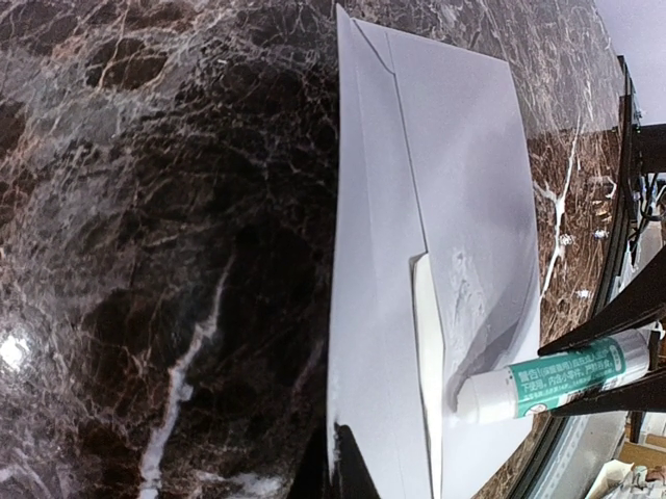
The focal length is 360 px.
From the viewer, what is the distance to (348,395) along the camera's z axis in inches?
4.13

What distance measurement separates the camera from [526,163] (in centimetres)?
16.0

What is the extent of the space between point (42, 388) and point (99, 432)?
0.058 feet

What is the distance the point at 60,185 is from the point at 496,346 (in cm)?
17.3

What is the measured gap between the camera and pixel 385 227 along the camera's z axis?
0.110m

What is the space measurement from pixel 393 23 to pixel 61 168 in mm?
116

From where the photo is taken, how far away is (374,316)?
10.9cm

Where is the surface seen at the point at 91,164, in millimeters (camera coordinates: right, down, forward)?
(-52, -19, 66)

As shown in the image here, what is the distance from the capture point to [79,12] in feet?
0.194

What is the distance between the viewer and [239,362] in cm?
8.7

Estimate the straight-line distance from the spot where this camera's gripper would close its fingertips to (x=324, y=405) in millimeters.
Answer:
11

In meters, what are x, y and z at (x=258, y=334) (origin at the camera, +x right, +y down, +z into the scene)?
(-0.017, 0.021, 0.089)

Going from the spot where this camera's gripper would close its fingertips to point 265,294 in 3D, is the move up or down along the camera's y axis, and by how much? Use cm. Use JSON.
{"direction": "up", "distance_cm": 4.3}

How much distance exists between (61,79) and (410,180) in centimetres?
10.6

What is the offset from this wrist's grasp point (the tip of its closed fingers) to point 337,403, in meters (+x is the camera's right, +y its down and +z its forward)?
(0.002, -0.007, 0.011)

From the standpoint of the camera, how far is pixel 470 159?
0.134 meters

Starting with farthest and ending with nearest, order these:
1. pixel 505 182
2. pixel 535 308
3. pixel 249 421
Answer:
pixel 535 308 → pixel 505 182 → pixel 249 421

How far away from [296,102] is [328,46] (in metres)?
0.024

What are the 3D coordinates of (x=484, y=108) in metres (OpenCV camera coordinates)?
(0.071, -0.063, 0.140)

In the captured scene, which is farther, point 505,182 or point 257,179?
point 505,182

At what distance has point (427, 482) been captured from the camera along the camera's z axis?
0.131 m

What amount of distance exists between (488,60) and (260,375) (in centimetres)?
16.6

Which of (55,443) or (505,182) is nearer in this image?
(55,443)

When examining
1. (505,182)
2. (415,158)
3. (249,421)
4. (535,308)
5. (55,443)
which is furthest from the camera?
(535,308)

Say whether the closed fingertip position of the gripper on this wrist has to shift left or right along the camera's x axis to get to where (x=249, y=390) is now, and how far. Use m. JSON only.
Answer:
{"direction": "left", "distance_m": 0.022}

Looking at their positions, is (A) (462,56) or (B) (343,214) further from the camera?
(A) (462,56)

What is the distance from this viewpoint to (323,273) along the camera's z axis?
99 mm
